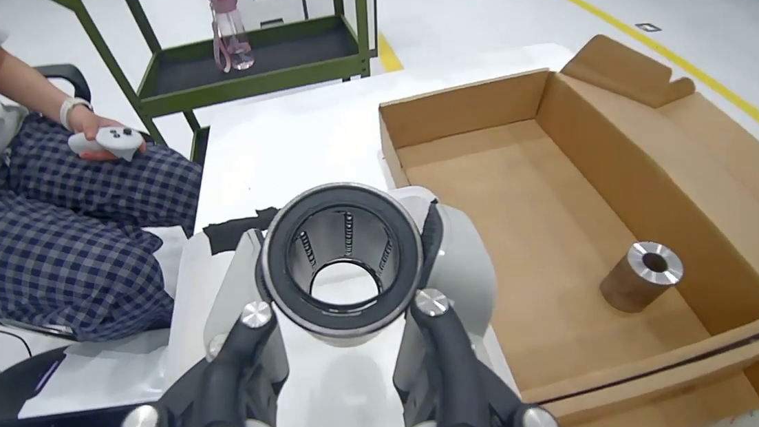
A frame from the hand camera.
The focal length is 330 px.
**Question:** Does a 0.08 meters opening suffice to grasp the short metal bushing across its width?
**Answer:** yes

**Question:** Compute the real length of the short metal bushing. Use m. Roughly is fine.
**Answer:** 0.06 meters

**Question:** At what distance from the camera does the short metal bushing appear? Use m. Roughly is fine.
**Answer:** 0.23 meters

